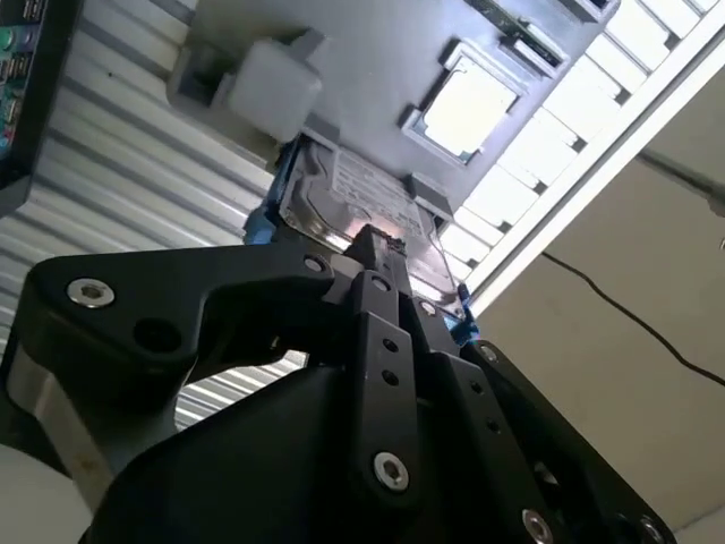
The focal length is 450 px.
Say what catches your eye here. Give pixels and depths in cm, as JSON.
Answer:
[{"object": "disk", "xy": [363, 198], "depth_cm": 24.2}]

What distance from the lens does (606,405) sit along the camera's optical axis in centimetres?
170.5

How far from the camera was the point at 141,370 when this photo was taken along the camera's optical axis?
0.206 feet

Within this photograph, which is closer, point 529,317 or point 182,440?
point 182,440

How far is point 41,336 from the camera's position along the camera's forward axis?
0.06 m

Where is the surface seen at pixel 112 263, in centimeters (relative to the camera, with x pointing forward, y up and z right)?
(7.6, 0.2, -4.3)

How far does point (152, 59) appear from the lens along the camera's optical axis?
28.6cm

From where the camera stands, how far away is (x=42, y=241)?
356 mm

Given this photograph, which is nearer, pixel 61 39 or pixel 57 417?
pixel 57 417

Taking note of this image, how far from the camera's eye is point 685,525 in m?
2.21

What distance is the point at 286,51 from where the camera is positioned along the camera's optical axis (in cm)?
16.4

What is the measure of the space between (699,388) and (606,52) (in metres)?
1.82

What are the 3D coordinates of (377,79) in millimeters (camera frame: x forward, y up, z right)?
(289, 128, 9)

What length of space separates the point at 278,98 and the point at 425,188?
16.8 cm

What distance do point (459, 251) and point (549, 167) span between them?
93mm

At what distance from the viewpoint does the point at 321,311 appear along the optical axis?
0.10 metres

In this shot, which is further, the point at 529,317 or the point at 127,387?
the point at 529,317

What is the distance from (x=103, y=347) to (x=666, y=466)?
2.46m
